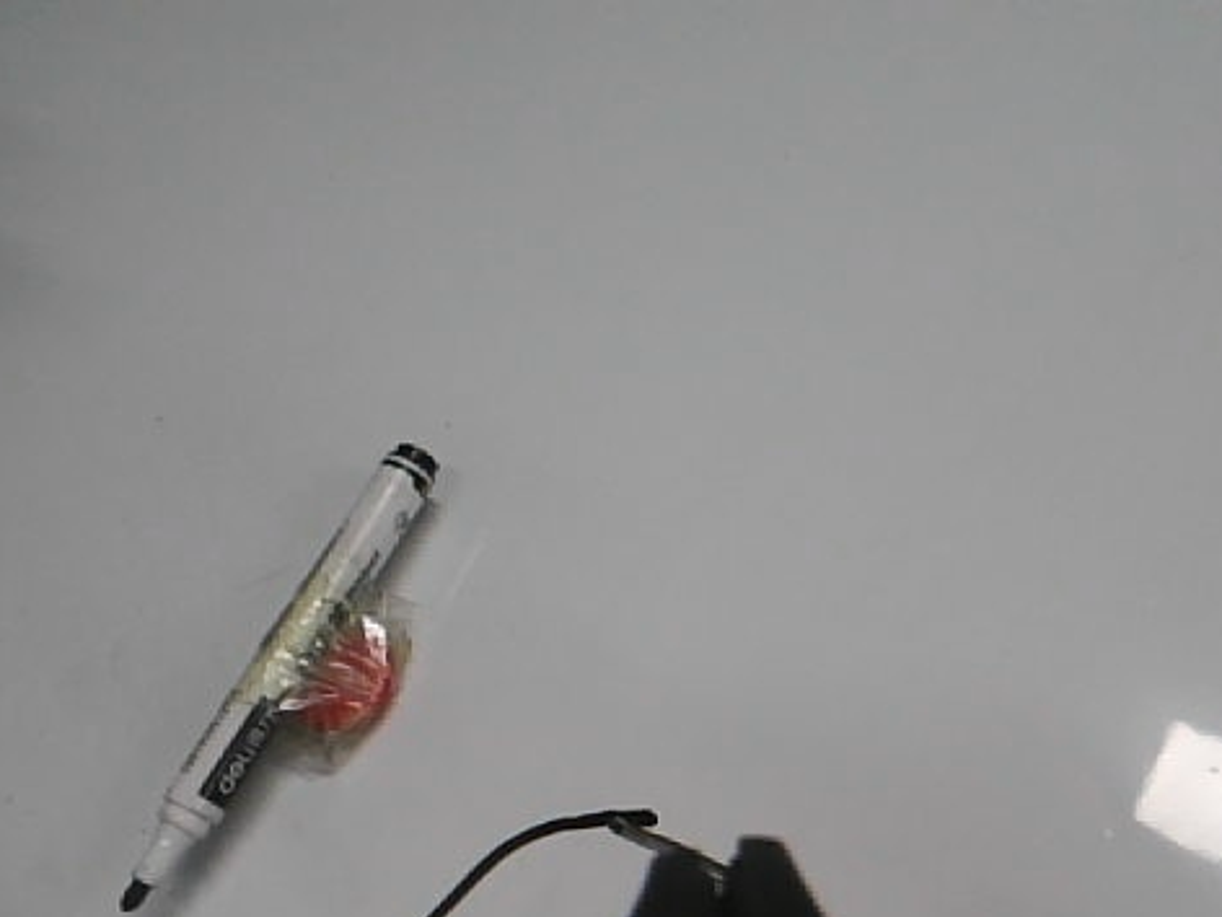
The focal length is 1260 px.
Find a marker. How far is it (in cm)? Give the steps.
Location: (392, 503)
Endpoints: (125, 910), (422, 451)
Span in pixels = √((422 - 125)² + (910 - 451)²) = 547 px
Actual span ≈ 13.6 cm
Distance from the camera = focal length · actual span / span in pixels = 1260 · 13.6 / 547 = 31.3 cm
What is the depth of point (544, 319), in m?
0.382
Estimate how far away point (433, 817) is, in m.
0.315
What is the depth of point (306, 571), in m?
0.359
